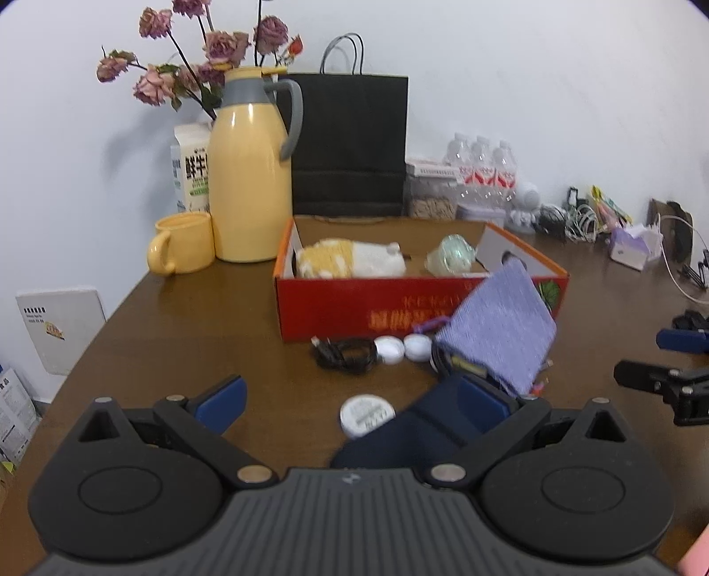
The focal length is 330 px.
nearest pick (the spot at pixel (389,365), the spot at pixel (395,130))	spot at pixel (389,365)
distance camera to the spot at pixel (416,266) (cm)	51.2
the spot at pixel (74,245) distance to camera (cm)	67.0
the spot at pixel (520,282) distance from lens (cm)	30.9
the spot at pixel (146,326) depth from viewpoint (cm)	33.9
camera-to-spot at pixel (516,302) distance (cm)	30.6
